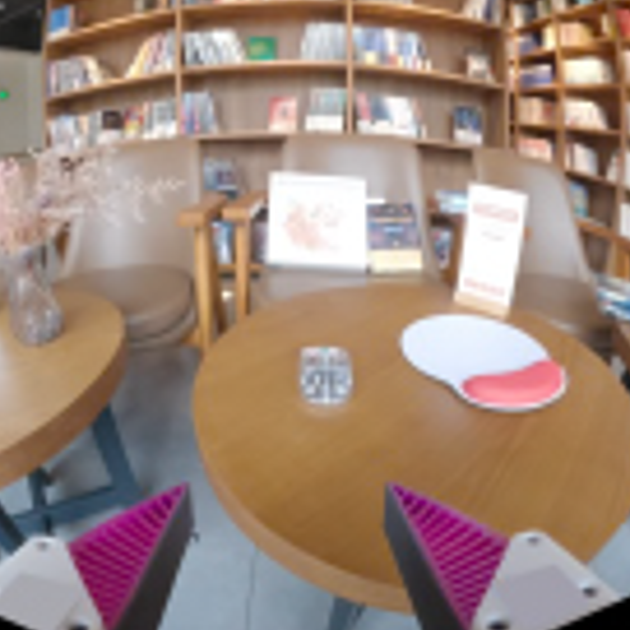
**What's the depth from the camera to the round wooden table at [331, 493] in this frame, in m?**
around 0.329 meters

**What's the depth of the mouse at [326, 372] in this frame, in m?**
around 0.469 meters

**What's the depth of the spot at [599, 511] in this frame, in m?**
around 0.282 meters

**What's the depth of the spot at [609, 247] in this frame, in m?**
around 2.244 meters

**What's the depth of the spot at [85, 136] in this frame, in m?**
around 1.895 meters

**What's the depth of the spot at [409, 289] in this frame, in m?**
around 0.778 meters

